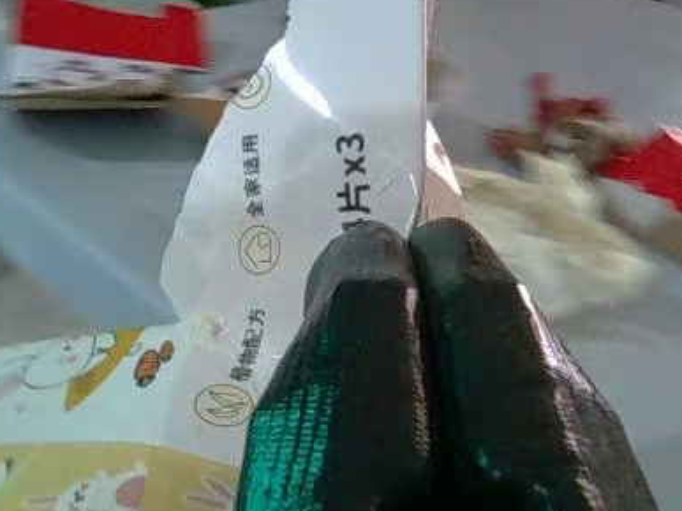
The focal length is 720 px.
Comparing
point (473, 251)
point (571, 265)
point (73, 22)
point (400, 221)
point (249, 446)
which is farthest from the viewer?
point (73, 22)

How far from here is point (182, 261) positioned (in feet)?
0.460

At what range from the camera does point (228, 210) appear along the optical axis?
136mm

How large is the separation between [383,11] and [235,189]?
0.140 feet

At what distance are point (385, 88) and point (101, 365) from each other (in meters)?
0.086

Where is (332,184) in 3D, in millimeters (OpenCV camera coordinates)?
(-2, -13, 125)

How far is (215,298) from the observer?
0.448 ft

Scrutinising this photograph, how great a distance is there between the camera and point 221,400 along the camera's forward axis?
0.131m

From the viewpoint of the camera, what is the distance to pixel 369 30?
0.403 feet

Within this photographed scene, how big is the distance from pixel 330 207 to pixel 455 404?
66 millimetres

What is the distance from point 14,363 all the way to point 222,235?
0.227ft

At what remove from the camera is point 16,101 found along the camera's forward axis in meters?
0.346

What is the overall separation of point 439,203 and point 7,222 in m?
0.264

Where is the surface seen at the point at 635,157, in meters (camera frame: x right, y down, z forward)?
(0.156, -0.052, 0.377)

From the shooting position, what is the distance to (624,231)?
0.363 metres

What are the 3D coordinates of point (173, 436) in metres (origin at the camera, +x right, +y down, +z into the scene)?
(-0.030, 0.032, 0.129)

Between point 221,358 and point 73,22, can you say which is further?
point 73,22

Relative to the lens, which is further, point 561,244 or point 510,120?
point 510,120

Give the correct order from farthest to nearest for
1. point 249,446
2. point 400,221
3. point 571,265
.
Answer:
point 571,265, point 400,221, point 249,446

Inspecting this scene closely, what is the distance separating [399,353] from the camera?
66mm

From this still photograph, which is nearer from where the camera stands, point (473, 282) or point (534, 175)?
point (473, 282)

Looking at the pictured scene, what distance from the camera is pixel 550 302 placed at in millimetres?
273

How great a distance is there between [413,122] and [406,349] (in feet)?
0.201
